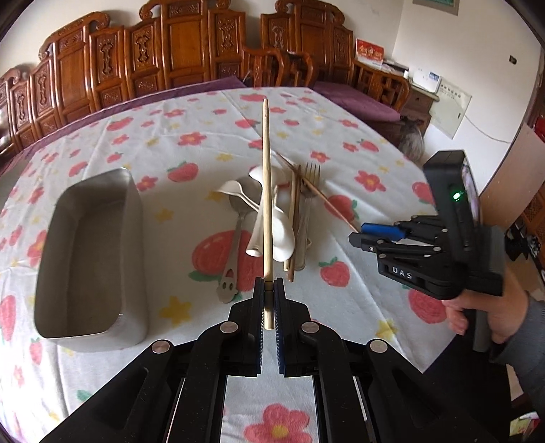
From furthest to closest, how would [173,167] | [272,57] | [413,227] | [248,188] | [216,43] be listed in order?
[216,43]
[272,57]
[173,167]
[248,188]
[413,227]

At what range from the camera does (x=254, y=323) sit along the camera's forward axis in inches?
3.30

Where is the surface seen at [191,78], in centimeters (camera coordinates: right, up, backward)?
(-45.3, 82.2, -99.7)

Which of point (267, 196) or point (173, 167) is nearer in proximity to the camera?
point (267, 196)

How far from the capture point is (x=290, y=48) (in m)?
1.08

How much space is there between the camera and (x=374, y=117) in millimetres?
938

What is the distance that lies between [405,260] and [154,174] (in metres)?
0.35

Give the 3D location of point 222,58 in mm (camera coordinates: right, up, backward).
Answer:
(-282, 945, -990)

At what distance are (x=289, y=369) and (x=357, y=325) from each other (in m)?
0.16

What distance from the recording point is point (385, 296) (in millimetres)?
212

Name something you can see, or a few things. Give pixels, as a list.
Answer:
- pale round bamboo chopstick (267, 187)

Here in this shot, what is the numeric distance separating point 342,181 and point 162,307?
30.4 centimetres

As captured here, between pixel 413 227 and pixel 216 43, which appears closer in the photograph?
pixel 413 227

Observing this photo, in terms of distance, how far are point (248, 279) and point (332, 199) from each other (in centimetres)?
16.8

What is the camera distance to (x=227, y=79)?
1.04 meters

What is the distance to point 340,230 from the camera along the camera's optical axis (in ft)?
0.88

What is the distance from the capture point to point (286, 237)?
8.66 inches

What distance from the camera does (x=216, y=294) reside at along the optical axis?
200 millimetres
